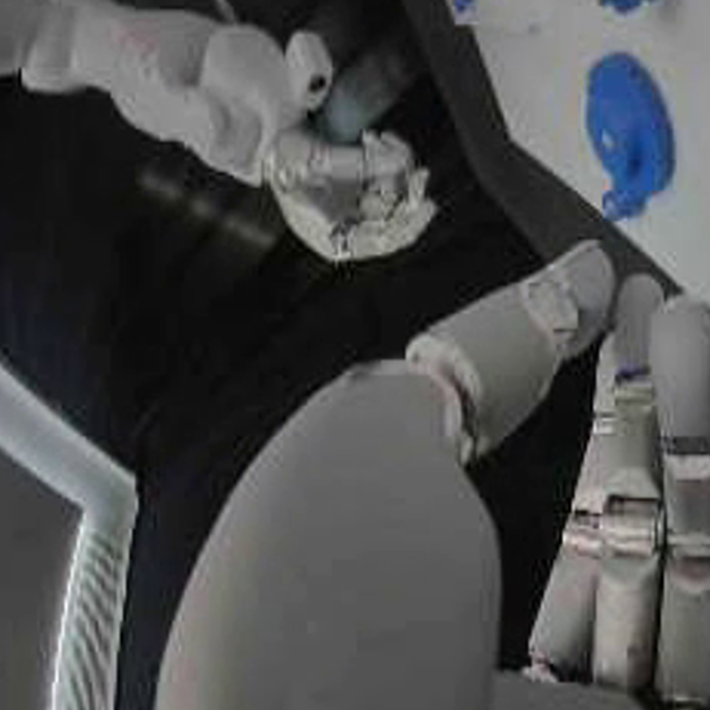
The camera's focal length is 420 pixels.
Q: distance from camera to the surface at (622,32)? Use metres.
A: 0.142 metres
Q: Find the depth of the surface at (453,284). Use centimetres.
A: 100.1 centimetres
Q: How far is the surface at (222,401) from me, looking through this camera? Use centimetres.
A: 145.4 centimetres
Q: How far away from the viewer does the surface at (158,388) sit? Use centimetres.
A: 145.6 centimetres
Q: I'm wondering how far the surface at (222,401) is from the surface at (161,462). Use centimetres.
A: 38.4 centimetres
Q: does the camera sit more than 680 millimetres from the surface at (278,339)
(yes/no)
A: yes
